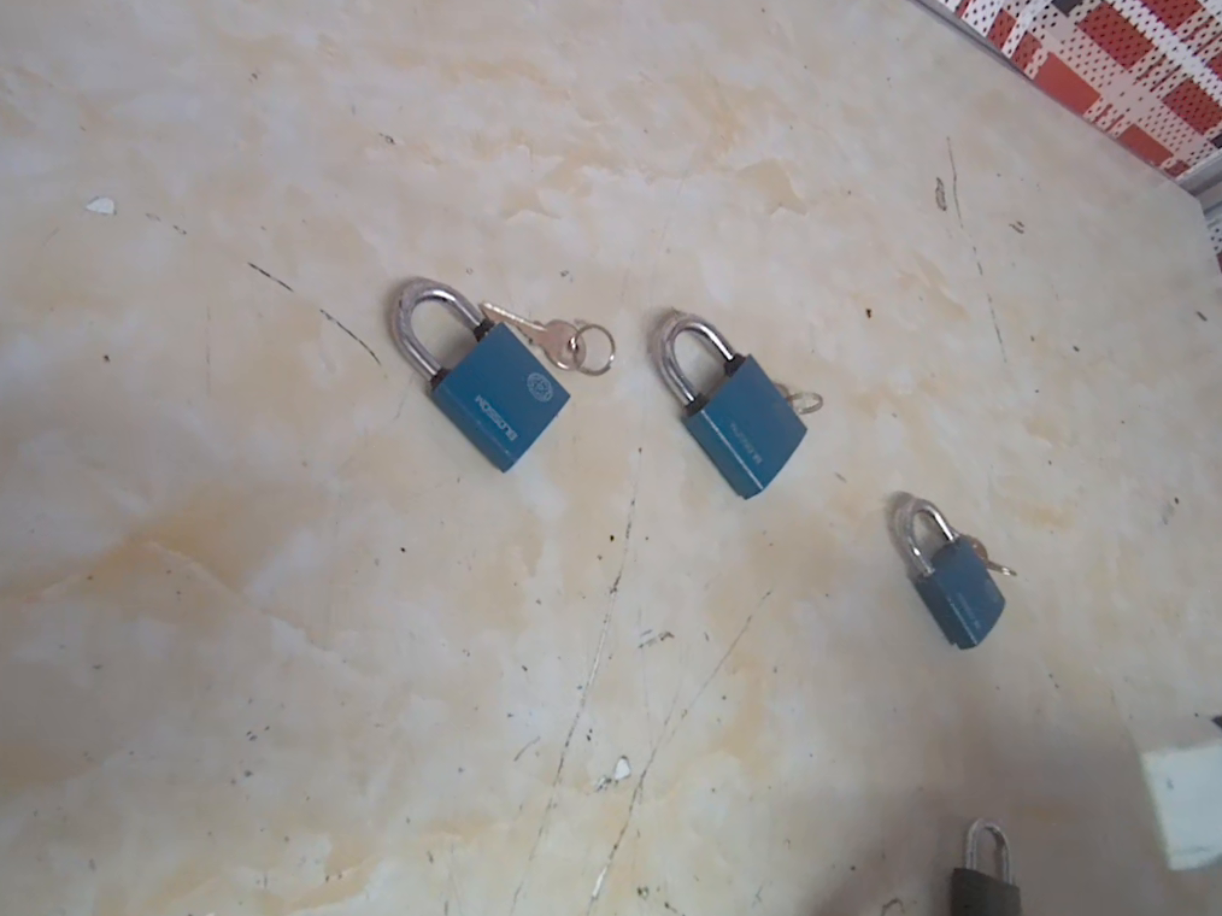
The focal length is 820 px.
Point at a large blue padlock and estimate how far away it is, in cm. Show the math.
Location: (956, 583)
Edges: (903, 540), (997, 619)
Span in pixels = √((997 − 903)² + (619 − 540)²) = 123 px
Actual span ≈ 5.3 cm
Depth = focal length × actual span ÷ span in pixels = 820 × 5.3 ÷ 123 = 35.3 cm
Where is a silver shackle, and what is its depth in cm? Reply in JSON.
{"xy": [417, 292], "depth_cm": 27.0}
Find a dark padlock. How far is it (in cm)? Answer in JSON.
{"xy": [988, 905], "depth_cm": 31.8}
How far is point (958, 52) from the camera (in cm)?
54.4
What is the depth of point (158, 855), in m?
0.20
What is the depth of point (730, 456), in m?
0.32
